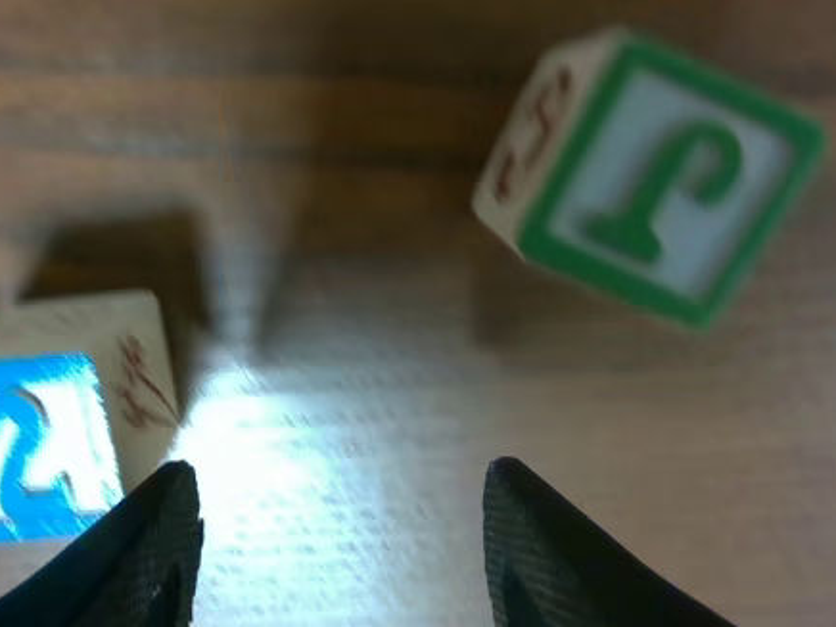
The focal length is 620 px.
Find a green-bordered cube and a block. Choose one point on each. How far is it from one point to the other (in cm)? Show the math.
Green-bordered cube: pixel (650, 167), depth: about 7.7 cm
Block: pixel (41, 399), depth: about 8.9 cm
Difference in the image plane: about 8.7 cm
Depth difference = 8.9 - 7.7 = 1.2 cm
Distance = sqrt(difference in the image plane^2 + depth difference^2) = sqrt(8.7^2 + 1.2^2) = 8.8 cm
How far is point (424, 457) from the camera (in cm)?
12.3
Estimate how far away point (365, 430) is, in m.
0.122
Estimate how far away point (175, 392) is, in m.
0.121
